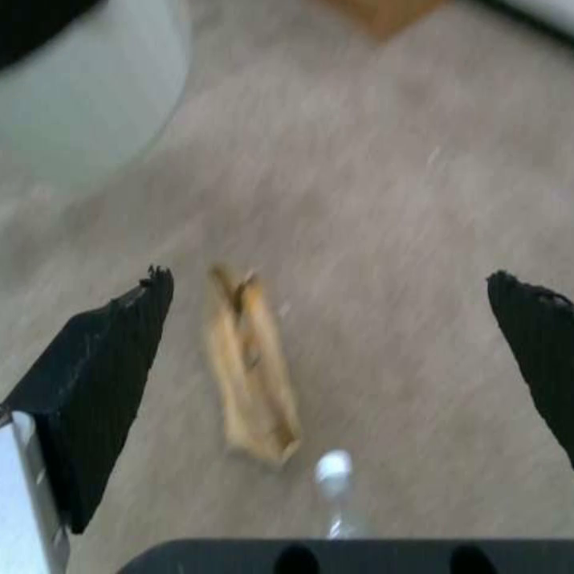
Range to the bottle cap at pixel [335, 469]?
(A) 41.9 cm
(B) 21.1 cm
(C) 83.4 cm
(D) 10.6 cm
(A) 41.9 cm
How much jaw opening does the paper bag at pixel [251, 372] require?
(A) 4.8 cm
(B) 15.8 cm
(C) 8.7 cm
(C) 8.7 cm
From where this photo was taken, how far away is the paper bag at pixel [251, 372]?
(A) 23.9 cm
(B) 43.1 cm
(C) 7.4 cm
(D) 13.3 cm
(B) 43.1 cm
